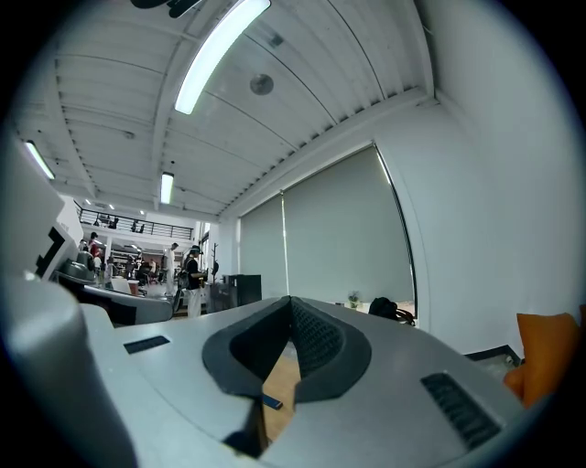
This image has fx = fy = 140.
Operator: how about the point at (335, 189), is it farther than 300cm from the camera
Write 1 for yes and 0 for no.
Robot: 0
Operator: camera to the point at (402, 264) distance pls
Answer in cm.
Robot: 116.7cm
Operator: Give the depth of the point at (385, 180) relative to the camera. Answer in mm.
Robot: 1368mm
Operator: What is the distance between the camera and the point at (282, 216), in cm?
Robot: 245.9cm
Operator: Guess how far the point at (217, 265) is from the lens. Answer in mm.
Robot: 2641mm
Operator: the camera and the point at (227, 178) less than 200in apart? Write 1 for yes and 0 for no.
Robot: 1
